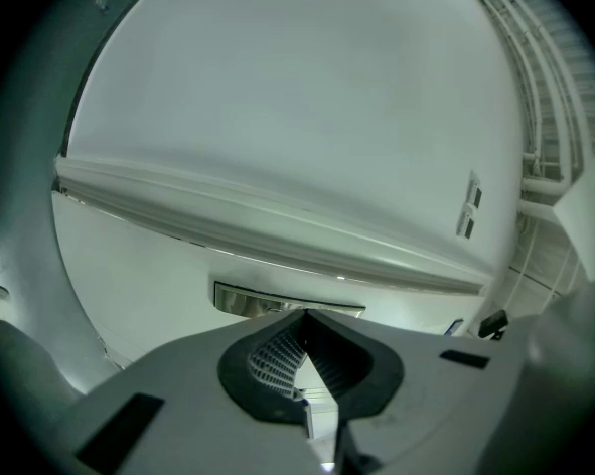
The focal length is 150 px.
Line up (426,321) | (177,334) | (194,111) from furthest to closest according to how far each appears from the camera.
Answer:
1. (426,321)
2. (177,334)
3. (194,111)

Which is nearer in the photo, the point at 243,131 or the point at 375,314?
the point at 243,131

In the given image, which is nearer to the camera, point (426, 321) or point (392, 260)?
point (392, 260)

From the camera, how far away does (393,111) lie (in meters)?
0.235

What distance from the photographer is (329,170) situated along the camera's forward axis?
26.4cm

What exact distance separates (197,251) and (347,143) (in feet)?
1.129

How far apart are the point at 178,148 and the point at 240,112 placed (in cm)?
13.6

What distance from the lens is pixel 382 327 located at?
0.068m

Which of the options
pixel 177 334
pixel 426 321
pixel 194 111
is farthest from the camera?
pixel 426 321

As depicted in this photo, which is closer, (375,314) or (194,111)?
(194,111)

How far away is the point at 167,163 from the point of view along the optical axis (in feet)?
0.745

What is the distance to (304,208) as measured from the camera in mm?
270

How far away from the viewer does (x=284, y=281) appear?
0.276 m

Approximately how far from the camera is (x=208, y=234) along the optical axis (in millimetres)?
254

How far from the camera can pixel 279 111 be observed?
226 millimetres

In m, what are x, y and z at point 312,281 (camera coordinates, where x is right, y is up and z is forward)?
(0.028, -0.084, 0.282)

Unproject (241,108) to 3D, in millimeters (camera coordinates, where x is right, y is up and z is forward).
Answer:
(-105, 236, 217)

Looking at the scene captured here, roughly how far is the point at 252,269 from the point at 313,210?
153 millimetres

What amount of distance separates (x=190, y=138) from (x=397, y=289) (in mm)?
555

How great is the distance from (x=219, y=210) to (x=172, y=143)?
0.175m

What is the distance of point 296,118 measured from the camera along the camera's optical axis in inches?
9.16

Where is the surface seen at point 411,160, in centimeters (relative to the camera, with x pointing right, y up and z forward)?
(25.6, 17.3, 27.0)

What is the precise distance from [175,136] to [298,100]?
246 millimetres
